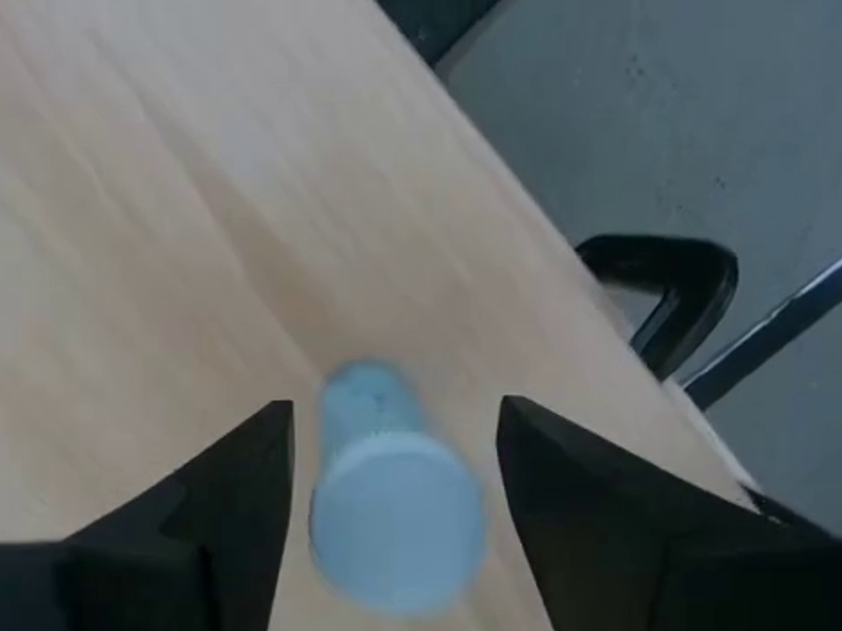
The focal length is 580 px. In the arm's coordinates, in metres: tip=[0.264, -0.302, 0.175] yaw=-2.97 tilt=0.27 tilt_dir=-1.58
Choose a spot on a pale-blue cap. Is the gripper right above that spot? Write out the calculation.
Pale-blue cap: at (388, 501)
Where the gripper would land: (398, 425)
Error right in the picture: about -0.006 m
Error up in the picture: about -0.003 m
Picture right, in the arm's axes = (cos(yaw), sin(yaw)) = (cos(-2.97), sin(-2.97)) = (-0.985, -0.171)
Picture up, in the arm's axes = (-sin(yaw), cos(yaw)) = (0.171, -0.985)
Move = error right * picture right + error up * picture up = -0.006 * (-0.985, -0.171) + (-0.003) * (0.171, -0.985) = (0.005, 0.004) m
New position = tip + move = (0.264, -0.302) + (0.005, 0.004) = (0.269, -0.298) m
Distance to move = sqrt(0.005^2 + 0.004^2) = 0.006 m
Lined up (within 0.02 m)? 0.006 < 0.02, so yes
